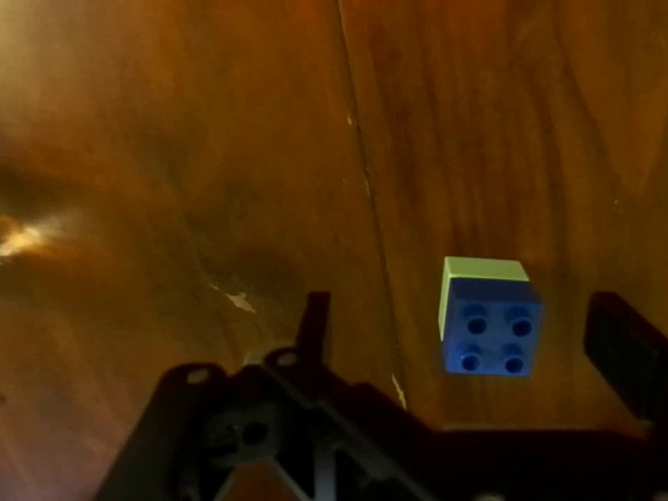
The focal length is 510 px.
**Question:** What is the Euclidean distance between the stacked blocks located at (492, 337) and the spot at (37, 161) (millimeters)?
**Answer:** 197

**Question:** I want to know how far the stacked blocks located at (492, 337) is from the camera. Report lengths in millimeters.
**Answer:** 187

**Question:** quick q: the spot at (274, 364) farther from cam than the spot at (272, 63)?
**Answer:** nope

